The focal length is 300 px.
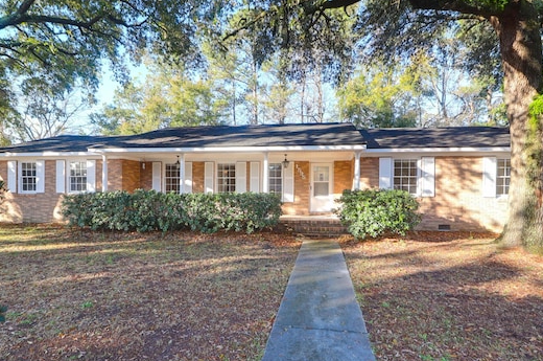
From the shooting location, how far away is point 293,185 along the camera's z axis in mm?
12014

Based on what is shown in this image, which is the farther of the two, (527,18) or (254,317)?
(527,18)

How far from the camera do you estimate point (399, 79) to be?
19.6 metres

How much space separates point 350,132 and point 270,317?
8654 millimetres

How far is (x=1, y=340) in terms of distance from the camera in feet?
9.67

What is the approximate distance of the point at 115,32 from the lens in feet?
33.7

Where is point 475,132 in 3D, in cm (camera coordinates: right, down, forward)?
(803, -187, 1150)

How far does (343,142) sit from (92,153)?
893cm

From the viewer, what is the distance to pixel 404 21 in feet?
30.3

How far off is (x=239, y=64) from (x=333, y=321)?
81.3 feet

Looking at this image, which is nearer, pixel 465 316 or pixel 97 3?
pixel 465 316

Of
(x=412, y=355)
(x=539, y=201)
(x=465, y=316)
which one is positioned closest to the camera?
(x=412, y=355)

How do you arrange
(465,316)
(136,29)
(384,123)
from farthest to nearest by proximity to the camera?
(384,123) → (136,29) → (465,316)

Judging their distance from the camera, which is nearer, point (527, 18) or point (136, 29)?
point (527, 18)

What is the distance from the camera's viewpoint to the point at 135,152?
1008 centimetres

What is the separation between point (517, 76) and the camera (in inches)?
259

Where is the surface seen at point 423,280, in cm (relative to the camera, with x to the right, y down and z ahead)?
(253, 167, 476)

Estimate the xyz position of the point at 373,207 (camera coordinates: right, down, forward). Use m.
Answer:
(2.75, 0.74, 7.85)

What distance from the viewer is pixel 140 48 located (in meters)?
10.4

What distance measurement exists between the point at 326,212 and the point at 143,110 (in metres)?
21.6

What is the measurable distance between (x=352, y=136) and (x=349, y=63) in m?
2.44

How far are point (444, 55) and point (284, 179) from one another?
23.8 ft

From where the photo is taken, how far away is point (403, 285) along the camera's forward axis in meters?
4.58
